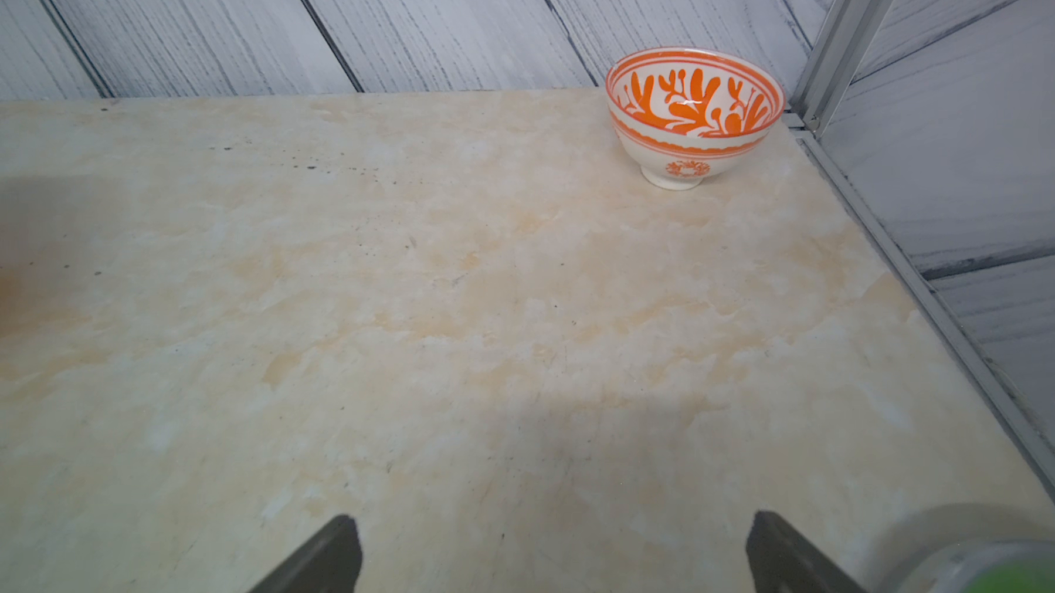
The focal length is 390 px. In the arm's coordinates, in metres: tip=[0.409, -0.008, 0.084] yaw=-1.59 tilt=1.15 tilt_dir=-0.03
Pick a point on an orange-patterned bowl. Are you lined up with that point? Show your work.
Orange-patterned bowl: pixel (694, 104)
Spot straight below the gripper: (557, 560)
Gap right in the picture ≈ 0.103 m
Gap up in the picture ≈ 0.272 m
Picture right, in the arm's axes = (cos(yaw), sin(yaw)) = (cos(-1.59), sin(-1.59)) = (-0.019, -1.000)
Picture up, in the arm's axes = (-sin(yaw), cos(yaw)) = (1.000, -0.019)
Move = gap right × picture right + gap up × picture up = 0.103 × (-0.019, -1.000) + 0.272 × (1.000, -0.019) = (0.270, -0.108) m
Goal = tip + move = (0.409, -0.008) + (0.270, -0.108) = (0.679, -0.116) m
Distance to move = √(0.270² + (-0.108)²) = 0.291 m
Lined up (within 0.02 m)? 0.291 ≥ 0.02, so no
